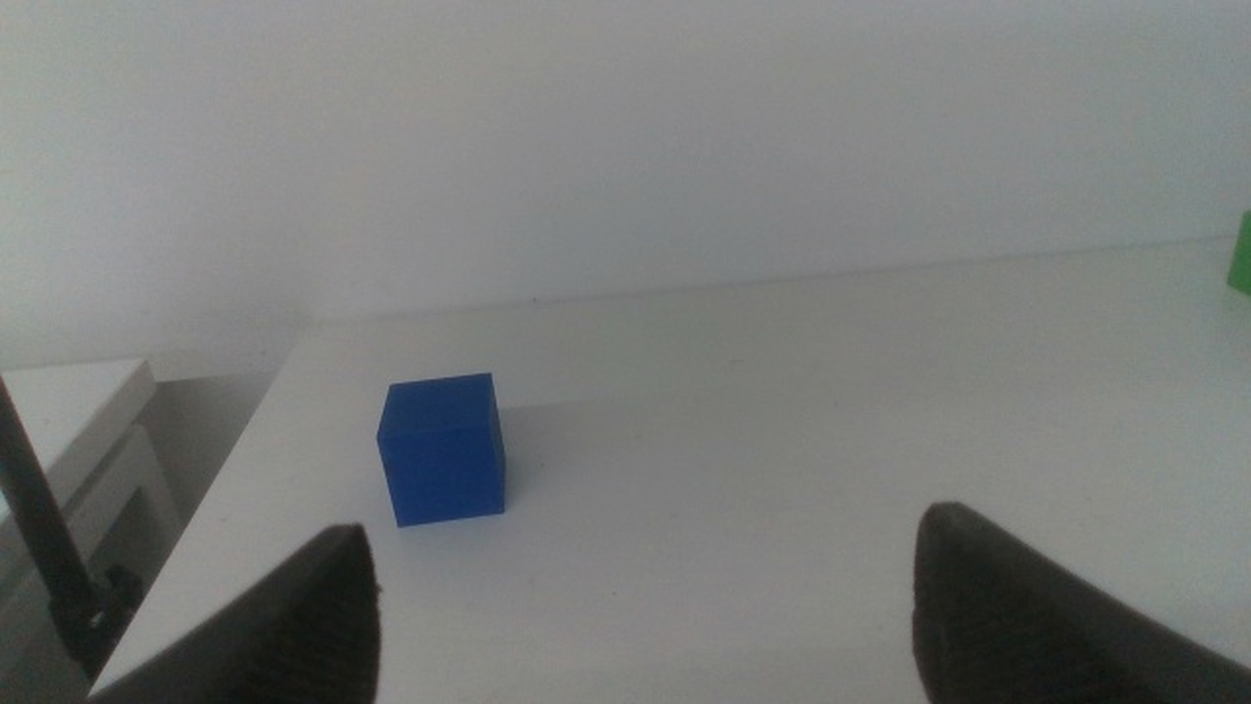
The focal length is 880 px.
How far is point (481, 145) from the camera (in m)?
0.591
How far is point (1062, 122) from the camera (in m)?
0.595
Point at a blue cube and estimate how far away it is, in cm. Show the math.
Location: (440, 446)
Edges: (431, 381), (450, 518)
Apparent span = √((450 - 431)² + (518 - 381)²) = 138 px
Real span ≈ 6.7 cm
Distance = focal length · real span / apparent span = 880 · 6.7 / 138 = 42.7 cm
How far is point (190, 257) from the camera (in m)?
0.622
